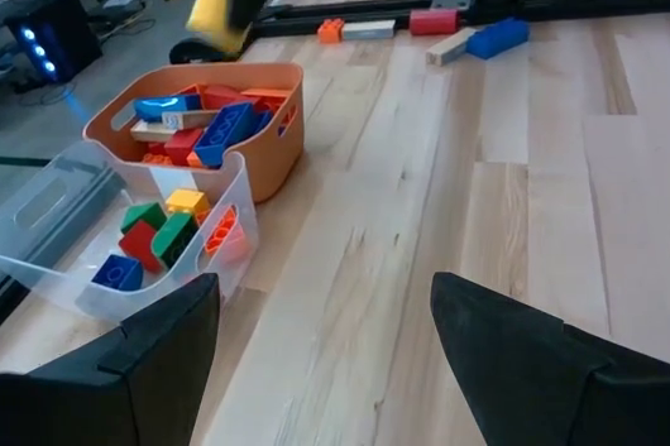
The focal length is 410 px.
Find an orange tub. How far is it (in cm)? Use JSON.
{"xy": [263, 140], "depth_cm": 35.2}
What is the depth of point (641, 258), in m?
0.274
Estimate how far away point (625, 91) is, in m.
0.399
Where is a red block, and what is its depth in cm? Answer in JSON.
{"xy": [434, 20], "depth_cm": 55.4}
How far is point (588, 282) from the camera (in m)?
0.270
